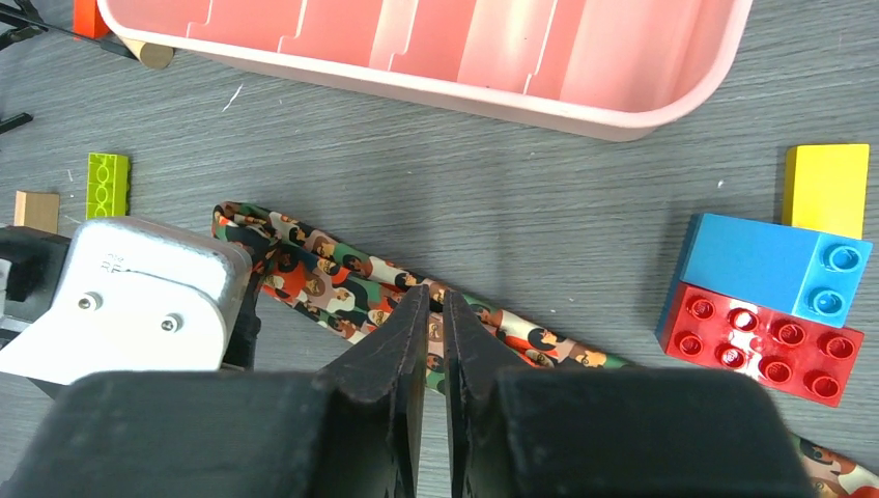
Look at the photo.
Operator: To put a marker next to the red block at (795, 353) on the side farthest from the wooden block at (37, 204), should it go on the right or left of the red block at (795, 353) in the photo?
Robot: Right.
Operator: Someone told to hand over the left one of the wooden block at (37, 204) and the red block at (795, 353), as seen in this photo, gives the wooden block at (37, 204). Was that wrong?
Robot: No.
